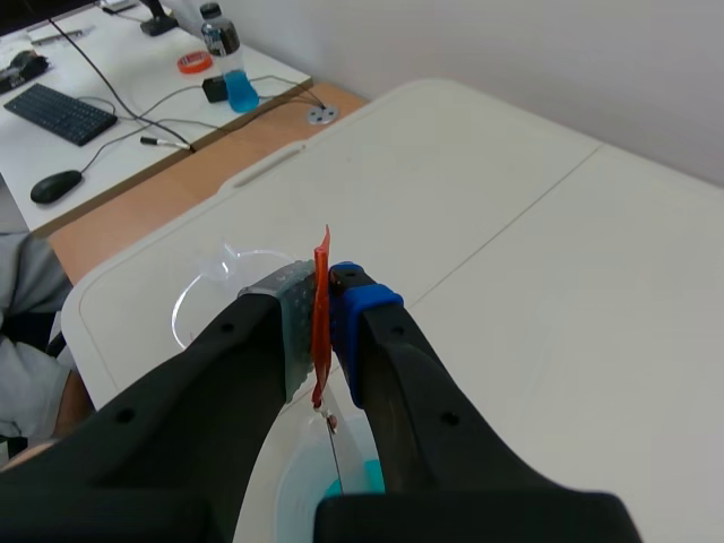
If you measured straight from the thin orange handle near (321, 272) to pixel (322, 230) with a ruler, what would you get (inches)? 13.3in
If you measured straight from pixel (84, 161) to pixel (332, 80) with a ruler, what would you get (inches)? 23.4in
If you measured straight from pixel (163, 209) to pixel (645, 272) with a ruler, what would you get (inches)? 31.6in
If you measured straight from pixel (24, 292) to pixel (695, 36) with a ruler, what would you get (inches)? 53.2in
the depth at the thin orange handle near (321, 272) (inches)? 4.8in
does the camera sit more than 42in from pixel (163, 209)
Yes or no? No
i need the depth for pixel (332, 80)
Measure in inches. 41.9in
I'd like the distance from the camera to pixel (24, 292). Measure in inches. 41.3in
